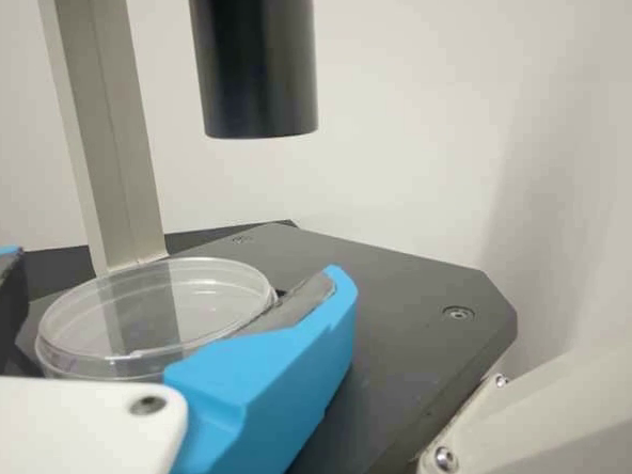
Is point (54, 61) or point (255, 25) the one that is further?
point (54, 61)

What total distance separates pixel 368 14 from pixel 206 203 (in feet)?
1.356

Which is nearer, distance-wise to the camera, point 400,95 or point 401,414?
point 401,414

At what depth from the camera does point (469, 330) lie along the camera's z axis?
157 millimetres

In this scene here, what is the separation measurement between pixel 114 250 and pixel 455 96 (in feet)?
1.590

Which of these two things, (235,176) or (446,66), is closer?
(446,66)

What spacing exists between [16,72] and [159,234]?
0.680 meters

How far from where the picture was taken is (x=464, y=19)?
56.8 cm

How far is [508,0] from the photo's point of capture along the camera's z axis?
54.3 cm

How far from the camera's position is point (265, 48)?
0.483ft

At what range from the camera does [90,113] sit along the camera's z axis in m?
0.245

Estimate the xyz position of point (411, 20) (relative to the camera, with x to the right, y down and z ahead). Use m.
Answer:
(0.121, -0.274, 0.591)

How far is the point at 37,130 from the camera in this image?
80.9 cm

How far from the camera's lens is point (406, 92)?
0.624 meters

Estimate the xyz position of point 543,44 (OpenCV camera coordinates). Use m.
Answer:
(0.263, -0.223, 0.541)

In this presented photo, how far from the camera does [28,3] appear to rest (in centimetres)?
73.4

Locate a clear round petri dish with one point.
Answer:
[153, 312]

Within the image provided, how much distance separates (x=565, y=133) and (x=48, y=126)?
0.802 m
